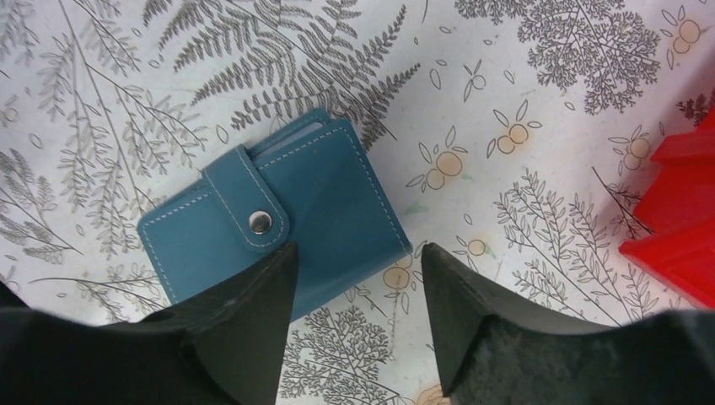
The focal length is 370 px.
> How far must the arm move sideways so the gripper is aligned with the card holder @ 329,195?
Left: 13 millimeters
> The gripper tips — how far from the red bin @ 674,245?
~121 millimeters
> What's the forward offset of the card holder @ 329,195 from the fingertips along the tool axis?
~21 millimeters
